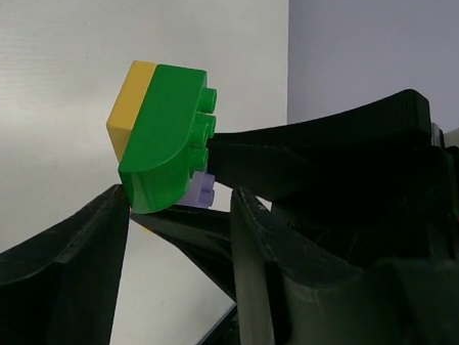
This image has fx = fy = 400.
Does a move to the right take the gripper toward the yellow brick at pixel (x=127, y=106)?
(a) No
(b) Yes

a

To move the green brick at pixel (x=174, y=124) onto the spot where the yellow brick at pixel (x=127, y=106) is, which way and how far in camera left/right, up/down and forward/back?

Left 0.016 m / up 0.006 m / forward 0.004 m.

